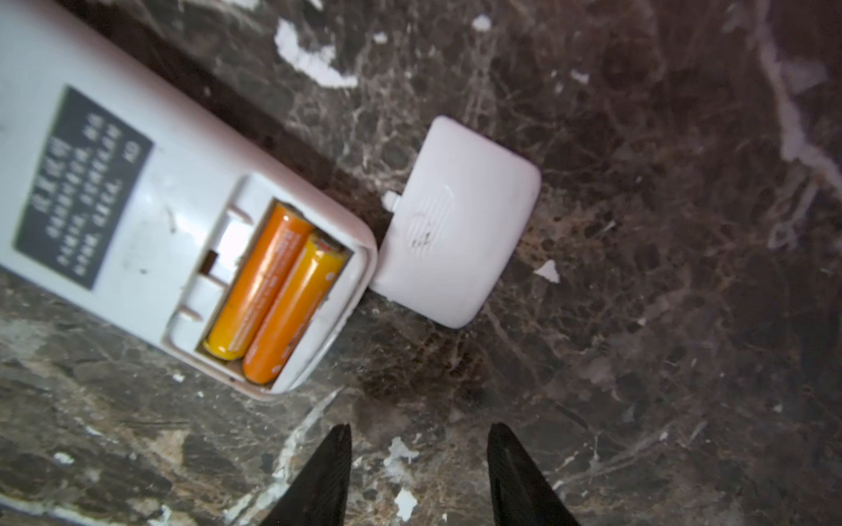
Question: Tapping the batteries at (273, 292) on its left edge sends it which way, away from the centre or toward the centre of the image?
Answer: toward the centre

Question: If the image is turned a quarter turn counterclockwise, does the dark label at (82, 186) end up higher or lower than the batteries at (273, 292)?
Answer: lower

